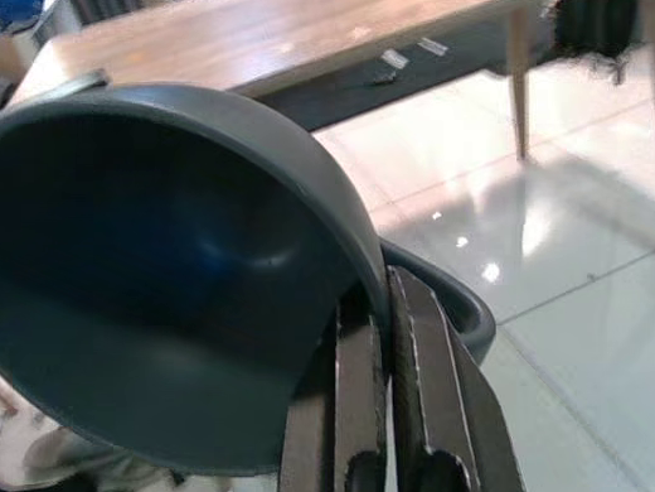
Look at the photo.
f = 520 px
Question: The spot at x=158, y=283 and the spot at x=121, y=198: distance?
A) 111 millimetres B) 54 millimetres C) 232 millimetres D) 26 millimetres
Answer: D

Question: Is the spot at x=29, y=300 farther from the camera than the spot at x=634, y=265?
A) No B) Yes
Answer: A

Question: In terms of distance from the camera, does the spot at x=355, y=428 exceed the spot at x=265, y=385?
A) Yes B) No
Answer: B

